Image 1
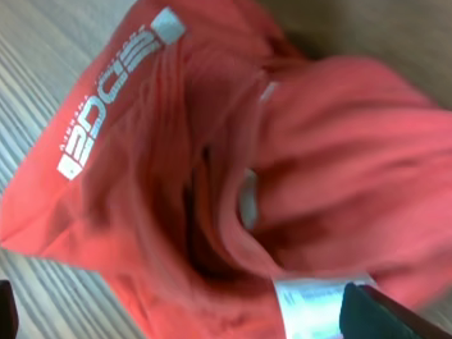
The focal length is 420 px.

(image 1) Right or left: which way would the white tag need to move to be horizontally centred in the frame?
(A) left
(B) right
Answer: (A)
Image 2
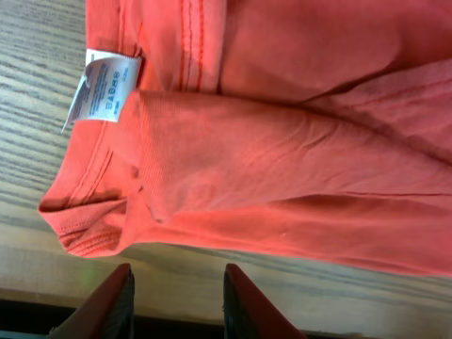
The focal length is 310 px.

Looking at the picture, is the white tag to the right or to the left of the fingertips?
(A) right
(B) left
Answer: (B)
